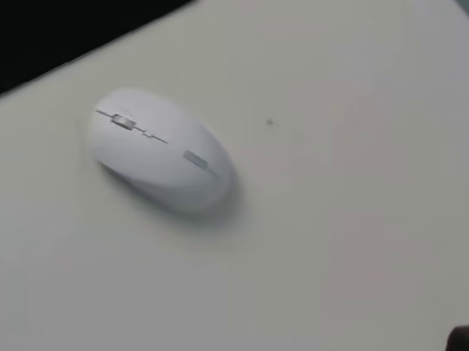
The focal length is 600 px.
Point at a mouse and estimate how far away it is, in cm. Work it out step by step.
Position in the image: (159, 148)
Endpoints: (97, 105), (226, 196)
Size in the image = √((226 - 97)² + (196 - 105)²) = 158 px
Real size ≈ 11.4 cm
Depth = focal length · real size / size in the image = 600 · 11.4 / 158 = 43.3 cm
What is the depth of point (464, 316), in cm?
47.5
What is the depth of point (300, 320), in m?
0.44
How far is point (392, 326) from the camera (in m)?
0.46
